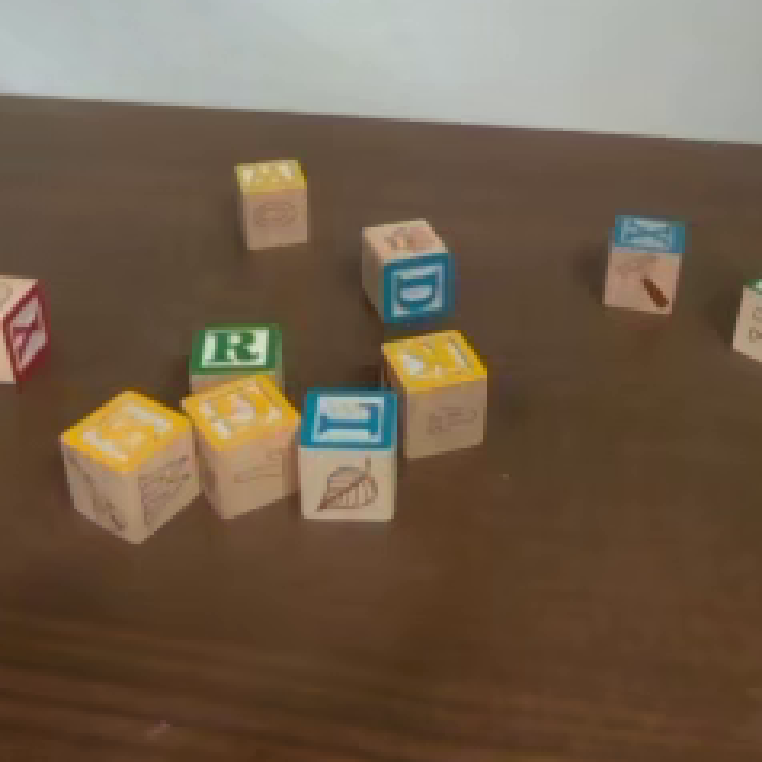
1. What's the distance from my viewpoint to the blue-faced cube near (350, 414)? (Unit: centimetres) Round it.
34 centimetres
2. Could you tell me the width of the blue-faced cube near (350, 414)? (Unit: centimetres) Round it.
3 centimetres
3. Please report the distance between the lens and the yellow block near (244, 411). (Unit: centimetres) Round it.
34 centimetres
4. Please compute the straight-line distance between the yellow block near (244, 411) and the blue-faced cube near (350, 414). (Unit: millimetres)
35 millimetres
